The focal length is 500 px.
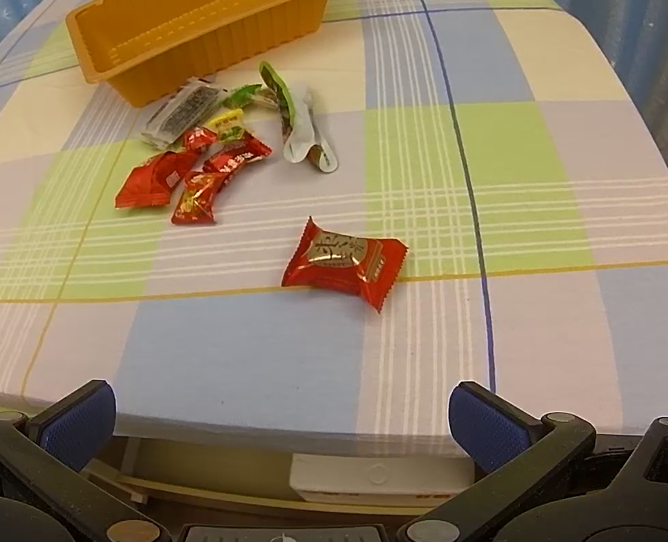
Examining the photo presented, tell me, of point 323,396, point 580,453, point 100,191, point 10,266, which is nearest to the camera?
point 580,453

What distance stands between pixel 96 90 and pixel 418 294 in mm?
425

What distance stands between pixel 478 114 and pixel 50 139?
1.369 feet

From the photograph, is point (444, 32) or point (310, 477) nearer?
point (444, 32)

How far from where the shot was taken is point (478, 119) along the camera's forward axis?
15.46 inches

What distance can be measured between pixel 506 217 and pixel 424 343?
0.110 meters

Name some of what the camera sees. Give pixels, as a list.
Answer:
- empty orange tray (209, 20)

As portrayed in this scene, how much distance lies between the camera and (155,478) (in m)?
0.838

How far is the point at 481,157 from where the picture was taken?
36.7cm

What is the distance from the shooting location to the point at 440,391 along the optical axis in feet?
0.877

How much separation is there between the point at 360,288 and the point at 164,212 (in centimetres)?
17.4

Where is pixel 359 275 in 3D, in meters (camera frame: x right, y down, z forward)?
(0.014, 0.002, 0.286)

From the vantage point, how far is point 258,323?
1.005 ft

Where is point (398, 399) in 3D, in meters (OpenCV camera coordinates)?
(0.035, 0.069, 0.268)

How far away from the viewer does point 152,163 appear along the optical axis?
0.367m

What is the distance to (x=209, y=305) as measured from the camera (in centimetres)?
31.8

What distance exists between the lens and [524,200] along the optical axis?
0.338m

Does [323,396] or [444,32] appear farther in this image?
[444,32]
